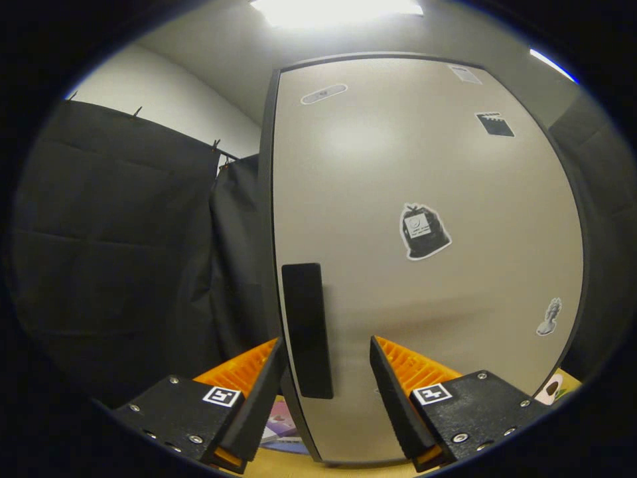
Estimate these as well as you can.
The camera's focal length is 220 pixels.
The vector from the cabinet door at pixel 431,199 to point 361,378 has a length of 7.5in.
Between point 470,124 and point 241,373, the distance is 11.9in.
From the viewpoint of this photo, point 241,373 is 3.4in away.
